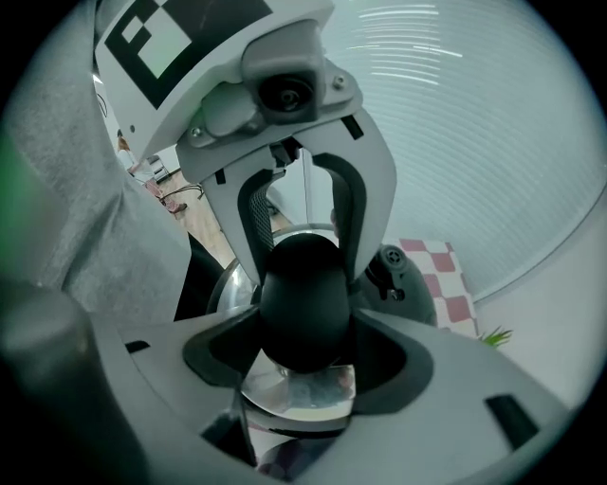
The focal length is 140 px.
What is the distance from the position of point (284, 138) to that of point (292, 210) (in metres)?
1.213

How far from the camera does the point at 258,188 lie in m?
0.095

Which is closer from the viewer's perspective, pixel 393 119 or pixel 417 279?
pixel 417 279

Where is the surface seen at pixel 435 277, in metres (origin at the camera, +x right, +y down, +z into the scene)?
(0.334, 0.095, 0.289)

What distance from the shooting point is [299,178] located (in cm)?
90.3

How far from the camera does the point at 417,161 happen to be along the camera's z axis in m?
0.339

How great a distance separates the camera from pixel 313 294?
3.44 inches

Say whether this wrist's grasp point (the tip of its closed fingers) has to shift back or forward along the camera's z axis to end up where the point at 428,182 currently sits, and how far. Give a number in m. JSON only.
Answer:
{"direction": "forward", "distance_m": 0.239}

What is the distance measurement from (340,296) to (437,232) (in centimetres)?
53.5

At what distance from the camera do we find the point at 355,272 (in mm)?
113

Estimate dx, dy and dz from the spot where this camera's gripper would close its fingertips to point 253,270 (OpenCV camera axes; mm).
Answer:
(-37, -27, 10)

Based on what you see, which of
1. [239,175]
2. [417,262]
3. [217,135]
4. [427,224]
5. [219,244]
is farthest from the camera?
[219,244]

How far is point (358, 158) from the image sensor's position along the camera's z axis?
0.080 m

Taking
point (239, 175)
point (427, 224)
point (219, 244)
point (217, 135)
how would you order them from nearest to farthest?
point (217, 135) → point (239, 175) → point (427, 224) → point (219, 244)

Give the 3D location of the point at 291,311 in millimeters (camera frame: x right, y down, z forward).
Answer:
(-8, 43, 81)

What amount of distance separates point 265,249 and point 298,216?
1.132 m

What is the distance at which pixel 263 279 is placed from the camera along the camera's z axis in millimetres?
114

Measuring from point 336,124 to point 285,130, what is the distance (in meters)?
0.030

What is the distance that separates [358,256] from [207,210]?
2.237 metres

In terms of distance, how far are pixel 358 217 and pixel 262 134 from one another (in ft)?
0.270

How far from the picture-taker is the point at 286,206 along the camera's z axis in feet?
4.334

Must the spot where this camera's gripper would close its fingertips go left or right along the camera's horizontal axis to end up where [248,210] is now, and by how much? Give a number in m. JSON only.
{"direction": "left", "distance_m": 0.035}

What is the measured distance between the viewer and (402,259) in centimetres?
11.0

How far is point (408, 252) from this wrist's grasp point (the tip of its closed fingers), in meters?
0.369

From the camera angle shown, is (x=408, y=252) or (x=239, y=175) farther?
(x=408, y=252)

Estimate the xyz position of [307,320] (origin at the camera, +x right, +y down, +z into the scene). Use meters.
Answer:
(0.001, 0.046, 0.076)

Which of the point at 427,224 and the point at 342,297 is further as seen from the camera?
the point at 427,224
